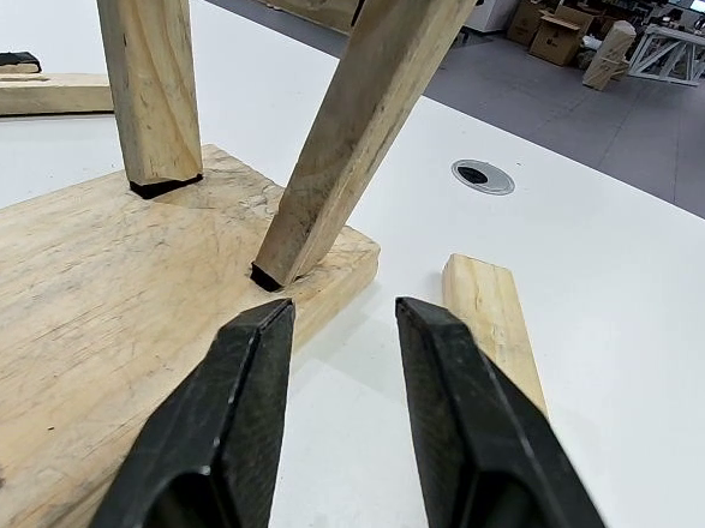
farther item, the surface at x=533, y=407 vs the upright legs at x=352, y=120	The upright legs at x=352, y=120
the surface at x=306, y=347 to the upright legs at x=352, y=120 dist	10.2 centimeters
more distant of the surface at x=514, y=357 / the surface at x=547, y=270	The surface at x=547, y=270
